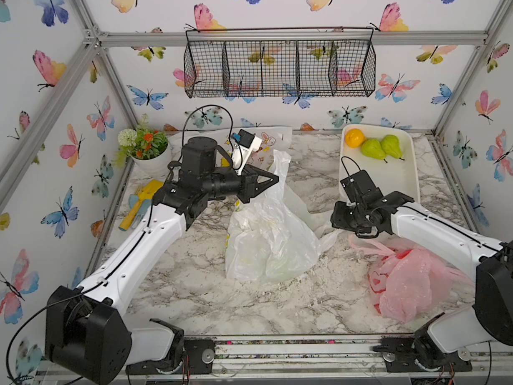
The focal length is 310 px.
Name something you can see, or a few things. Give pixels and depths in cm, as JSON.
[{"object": "potted flower plant", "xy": [146, 146], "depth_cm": 98.5}, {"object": "black wire basket", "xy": [317, 62], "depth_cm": 99.9}]
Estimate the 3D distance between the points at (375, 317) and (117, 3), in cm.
110.5
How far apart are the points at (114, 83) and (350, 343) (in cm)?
105.8
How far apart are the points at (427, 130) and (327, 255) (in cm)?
71.5
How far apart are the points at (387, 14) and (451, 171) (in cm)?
62.5
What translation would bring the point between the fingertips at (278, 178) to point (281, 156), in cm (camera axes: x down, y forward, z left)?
-5.1, 3.7, -0.9
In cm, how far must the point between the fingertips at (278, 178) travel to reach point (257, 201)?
8.2
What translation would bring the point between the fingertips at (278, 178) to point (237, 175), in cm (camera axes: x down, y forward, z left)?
-0.8, -6.4, 8.7
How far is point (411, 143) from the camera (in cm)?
110.8
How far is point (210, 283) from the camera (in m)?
0.871
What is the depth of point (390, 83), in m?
1.108
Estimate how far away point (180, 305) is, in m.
0.836
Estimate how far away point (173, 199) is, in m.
0.563
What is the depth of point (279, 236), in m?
0.806
